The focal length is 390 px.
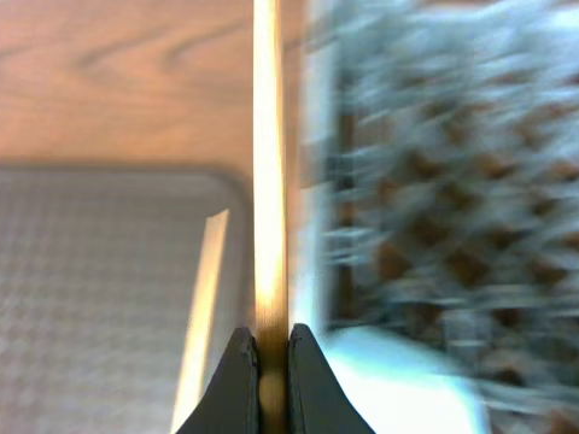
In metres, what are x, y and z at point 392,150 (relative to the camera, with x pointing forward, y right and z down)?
(0.322, 0.084, -0.055)

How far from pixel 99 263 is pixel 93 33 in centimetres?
24.9

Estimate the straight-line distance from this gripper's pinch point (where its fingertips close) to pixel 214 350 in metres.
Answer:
0.219

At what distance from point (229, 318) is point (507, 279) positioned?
0.206 meters

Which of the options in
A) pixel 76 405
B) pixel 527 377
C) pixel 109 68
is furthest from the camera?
pixel 109 68

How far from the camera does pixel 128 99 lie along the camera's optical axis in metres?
0.373

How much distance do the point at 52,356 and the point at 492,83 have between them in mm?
418

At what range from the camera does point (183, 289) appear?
31.2cm

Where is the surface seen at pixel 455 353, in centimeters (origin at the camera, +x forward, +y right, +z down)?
(27.3, 11.4, 9.5)

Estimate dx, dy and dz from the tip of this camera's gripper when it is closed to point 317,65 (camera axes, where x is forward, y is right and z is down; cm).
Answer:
(15.8, 2.1, -13.2)

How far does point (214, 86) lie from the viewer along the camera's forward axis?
37.0 cm

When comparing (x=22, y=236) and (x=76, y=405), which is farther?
(x=22, y=236)

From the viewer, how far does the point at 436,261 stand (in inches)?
11.60

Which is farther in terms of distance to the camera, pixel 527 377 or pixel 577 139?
pixel 577 139

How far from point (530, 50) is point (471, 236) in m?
0.154

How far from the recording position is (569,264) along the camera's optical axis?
0.926 ft

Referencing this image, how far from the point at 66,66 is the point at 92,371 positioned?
0.300 m

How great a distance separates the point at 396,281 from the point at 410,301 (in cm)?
1.8

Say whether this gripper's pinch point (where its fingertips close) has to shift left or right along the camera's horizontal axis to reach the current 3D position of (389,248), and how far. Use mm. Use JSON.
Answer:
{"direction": "right", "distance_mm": 79}

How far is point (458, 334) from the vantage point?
0.276 m

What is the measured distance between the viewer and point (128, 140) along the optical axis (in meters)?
0.360

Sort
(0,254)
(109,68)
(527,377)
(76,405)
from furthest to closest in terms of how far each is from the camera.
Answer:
1. (109,68)
2. (0,254)
3. (76,405)
4. (527,377)

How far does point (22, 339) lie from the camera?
309mm

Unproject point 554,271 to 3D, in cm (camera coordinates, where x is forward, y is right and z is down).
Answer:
(28.2, 18.8, 3.9)

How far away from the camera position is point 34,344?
12.10 inches

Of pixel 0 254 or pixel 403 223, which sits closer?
pixel 403 223

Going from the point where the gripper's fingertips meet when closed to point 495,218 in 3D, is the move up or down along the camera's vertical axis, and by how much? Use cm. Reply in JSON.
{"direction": "up", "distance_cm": 3.3}
